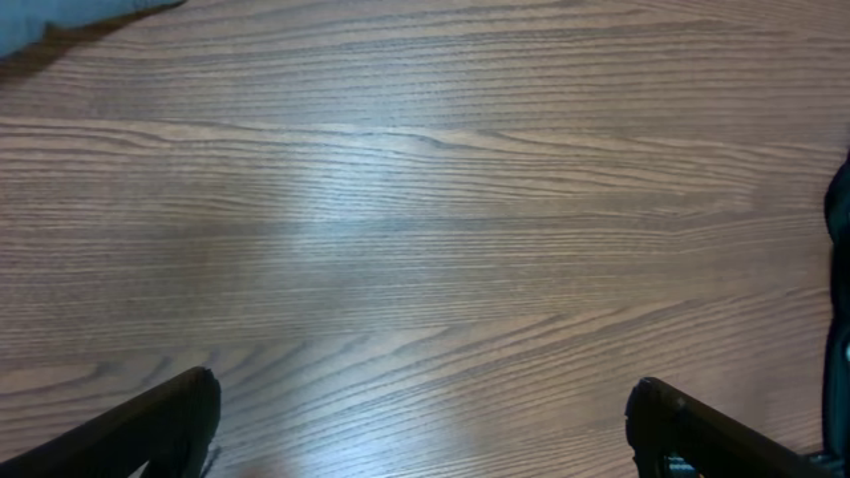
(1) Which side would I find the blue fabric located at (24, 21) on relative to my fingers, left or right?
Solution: Left.
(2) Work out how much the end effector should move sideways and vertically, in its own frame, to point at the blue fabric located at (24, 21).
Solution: 0.209 metres left, then 0.076 metres up.
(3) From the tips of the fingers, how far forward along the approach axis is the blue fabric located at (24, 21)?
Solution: Roughly 0.179 metres.
